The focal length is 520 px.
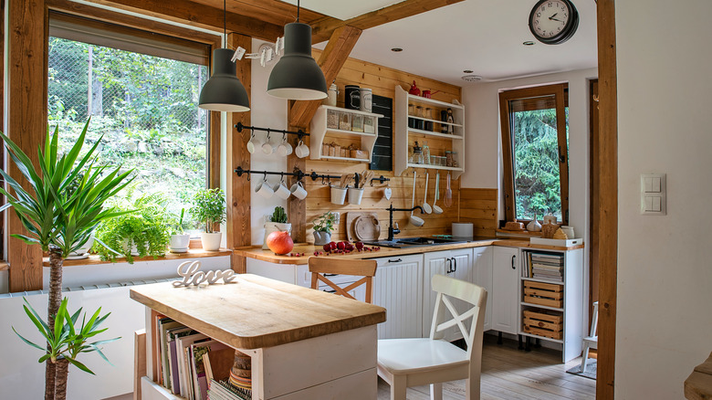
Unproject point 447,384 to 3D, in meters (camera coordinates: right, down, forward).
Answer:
(0.63, 1.27, 3.60)

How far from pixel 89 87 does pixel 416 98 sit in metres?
2.69

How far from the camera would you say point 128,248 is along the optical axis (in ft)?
10.3

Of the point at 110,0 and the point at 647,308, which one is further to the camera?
the point at 110,0

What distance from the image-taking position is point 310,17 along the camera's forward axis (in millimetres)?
3672

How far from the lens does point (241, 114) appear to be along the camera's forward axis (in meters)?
3.65

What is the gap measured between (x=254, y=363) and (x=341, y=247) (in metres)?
2.04

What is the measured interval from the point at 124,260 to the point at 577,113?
3851mm

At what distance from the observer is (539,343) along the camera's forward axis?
462 centimetres

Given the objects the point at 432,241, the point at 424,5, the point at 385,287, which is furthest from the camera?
the point at 432,241

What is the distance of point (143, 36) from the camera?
339 centimetres

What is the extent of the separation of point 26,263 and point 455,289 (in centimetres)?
227

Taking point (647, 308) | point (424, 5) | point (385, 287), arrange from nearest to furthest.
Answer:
point (647, 308)
point (424, 5)
point (385, 287)

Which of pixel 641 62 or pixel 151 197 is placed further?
pixel 151 197

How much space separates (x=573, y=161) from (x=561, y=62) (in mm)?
870

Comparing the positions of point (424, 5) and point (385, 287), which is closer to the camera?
point (424, 5)

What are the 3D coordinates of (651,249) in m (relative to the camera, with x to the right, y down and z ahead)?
(1.13, 0.19, 2.01)

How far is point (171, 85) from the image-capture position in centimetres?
353

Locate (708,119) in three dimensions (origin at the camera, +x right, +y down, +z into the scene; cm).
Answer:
(126, -29, 187)

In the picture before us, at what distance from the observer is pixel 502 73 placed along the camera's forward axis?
15.9ft

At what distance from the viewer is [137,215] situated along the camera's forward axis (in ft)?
10.2

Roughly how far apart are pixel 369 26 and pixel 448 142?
85.0 inches

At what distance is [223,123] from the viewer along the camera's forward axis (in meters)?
3.72
